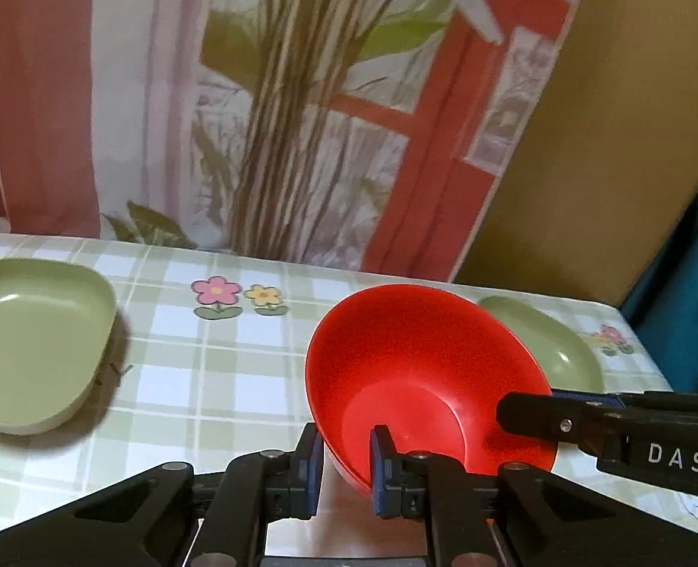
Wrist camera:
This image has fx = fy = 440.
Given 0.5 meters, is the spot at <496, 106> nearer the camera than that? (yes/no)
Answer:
yes
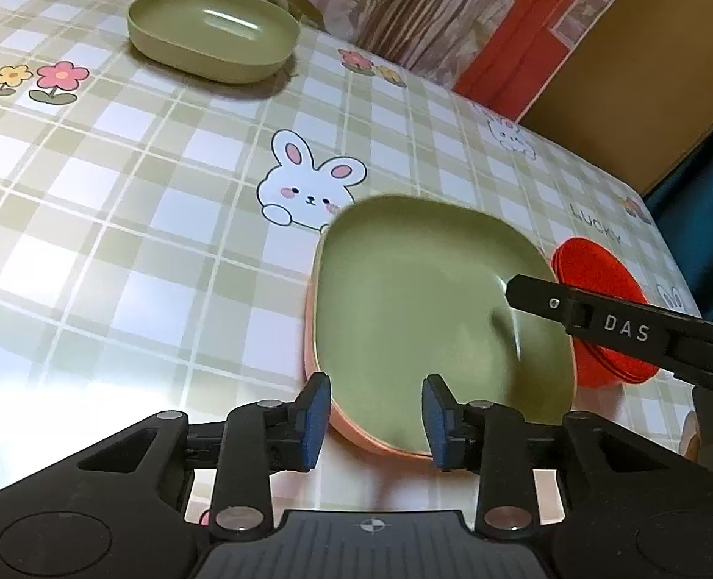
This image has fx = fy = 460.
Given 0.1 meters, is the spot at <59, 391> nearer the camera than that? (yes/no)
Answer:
no
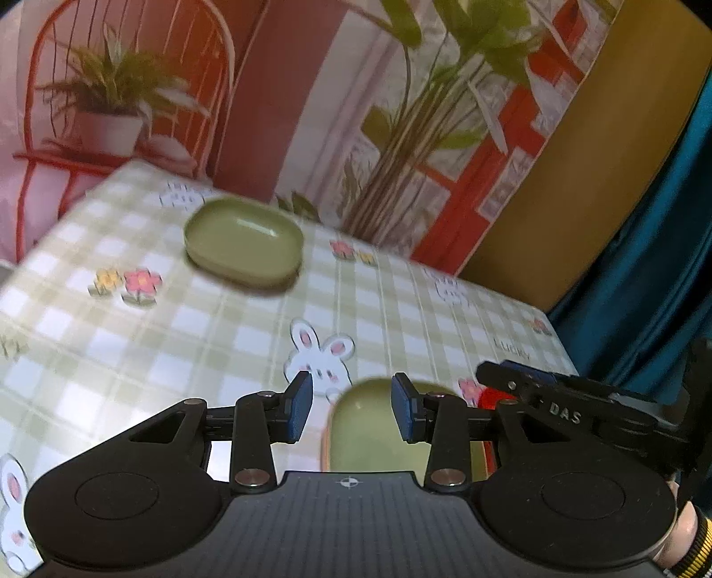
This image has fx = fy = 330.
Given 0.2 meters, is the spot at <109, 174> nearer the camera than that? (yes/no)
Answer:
no
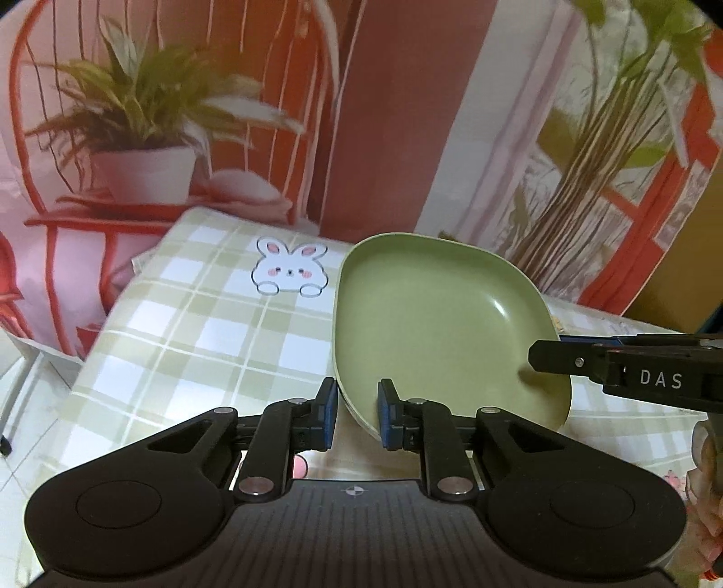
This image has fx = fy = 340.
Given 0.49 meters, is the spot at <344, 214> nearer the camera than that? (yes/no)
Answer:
yes
